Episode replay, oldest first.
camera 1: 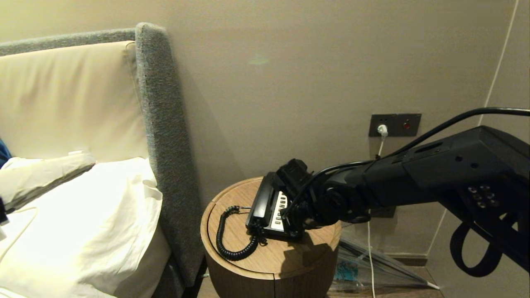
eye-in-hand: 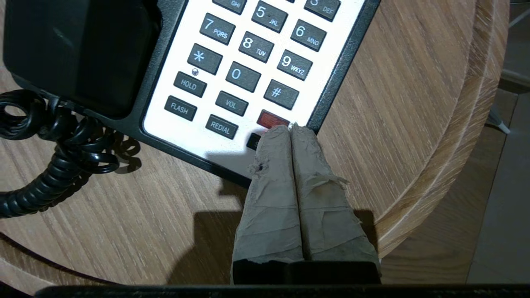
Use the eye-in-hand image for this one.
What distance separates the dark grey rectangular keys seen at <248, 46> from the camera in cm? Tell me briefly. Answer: Close to 12.7 centimeters.
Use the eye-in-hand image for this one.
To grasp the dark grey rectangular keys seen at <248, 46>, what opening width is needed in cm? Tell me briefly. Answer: Around 1.0 centimeters across.
